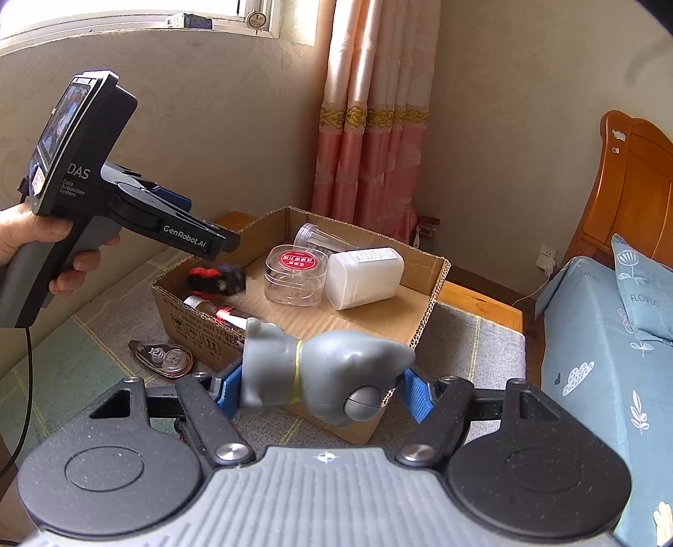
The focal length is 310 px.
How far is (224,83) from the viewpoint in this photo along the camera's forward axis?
1.429ft

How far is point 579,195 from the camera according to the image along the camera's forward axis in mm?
942

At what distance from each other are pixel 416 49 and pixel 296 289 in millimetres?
830

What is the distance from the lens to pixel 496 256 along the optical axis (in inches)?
50.79

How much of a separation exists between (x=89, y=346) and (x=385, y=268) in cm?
37.7

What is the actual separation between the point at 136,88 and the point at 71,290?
0.315 metres

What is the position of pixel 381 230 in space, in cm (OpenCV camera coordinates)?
(18.7, -20.2, 106.2)

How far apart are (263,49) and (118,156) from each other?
1.151ft

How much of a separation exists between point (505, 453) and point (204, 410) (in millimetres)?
71

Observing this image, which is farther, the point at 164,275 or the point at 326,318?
the point at 326,318

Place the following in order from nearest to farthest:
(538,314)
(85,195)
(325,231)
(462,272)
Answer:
1. (85,195)
2. (325,231)
3. (538,314)
4. (462,272)

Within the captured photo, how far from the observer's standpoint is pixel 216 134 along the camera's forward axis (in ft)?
1.574

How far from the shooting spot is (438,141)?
1.160 metres

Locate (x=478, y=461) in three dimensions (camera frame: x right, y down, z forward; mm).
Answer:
(29, 34, 49)

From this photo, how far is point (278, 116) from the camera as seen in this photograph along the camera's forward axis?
0.606 metres

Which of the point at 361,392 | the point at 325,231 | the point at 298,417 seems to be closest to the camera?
the point at 361,392

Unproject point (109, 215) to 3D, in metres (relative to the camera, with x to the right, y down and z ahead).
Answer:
(-0.131, -0.044, 0.151)

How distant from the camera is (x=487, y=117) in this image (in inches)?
39.55

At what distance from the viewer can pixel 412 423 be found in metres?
0.280

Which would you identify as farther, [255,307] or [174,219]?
[255,307]

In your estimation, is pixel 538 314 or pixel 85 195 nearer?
pixel 85 195

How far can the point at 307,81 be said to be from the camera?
2.070 feet

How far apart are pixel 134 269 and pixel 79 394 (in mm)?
229
